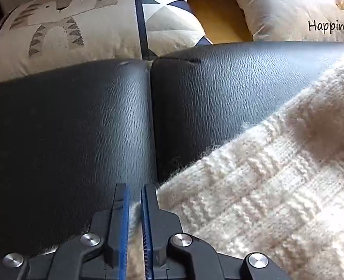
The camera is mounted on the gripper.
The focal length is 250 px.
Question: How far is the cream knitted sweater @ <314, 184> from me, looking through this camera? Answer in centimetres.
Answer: Roughly 13.2 cm.

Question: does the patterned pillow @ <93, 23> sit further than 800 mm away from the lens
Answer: No.

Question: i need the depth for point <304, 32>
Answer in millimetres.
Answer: Roughly 430 mm.

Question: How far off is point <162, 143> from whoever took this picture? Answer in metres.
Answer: Roughly 0.159 m.

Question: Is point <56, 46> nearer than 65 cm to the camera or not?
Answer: Yes.

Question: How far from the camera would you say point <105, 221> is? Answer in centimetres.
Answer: Roughly 9.1 cm.

